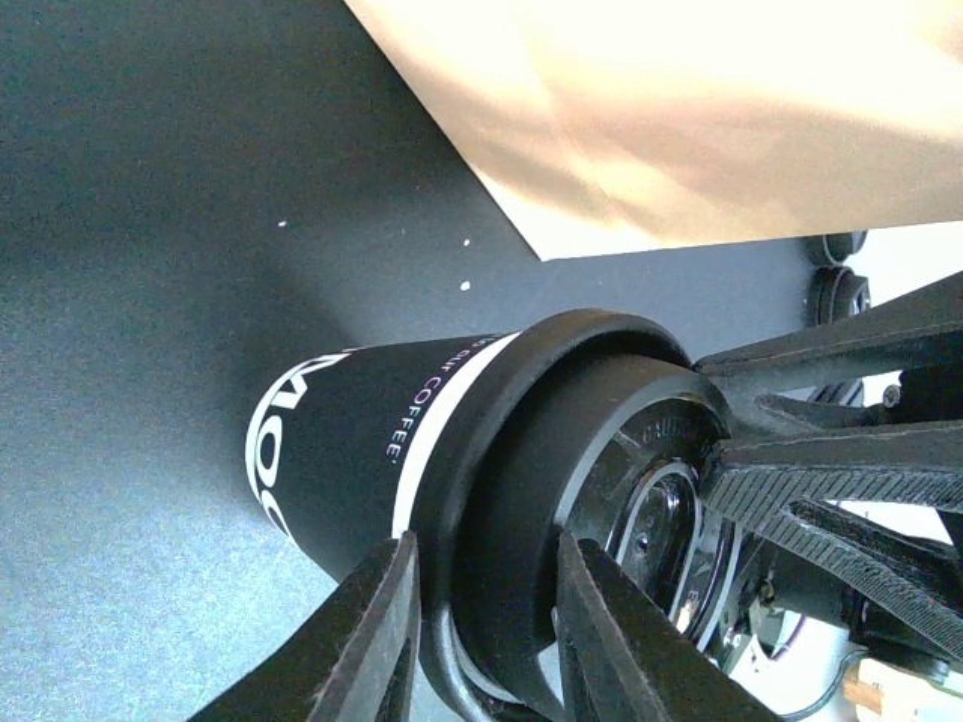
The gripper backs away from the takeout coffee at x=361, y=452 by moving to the right.
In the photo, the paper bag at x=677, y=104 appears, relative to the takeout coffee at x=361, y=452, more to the right.
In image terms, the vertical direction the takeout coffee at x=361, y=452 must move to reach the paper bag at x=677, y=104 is up.
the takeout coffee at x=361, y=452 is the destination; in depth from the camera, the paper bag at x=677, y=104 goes closer
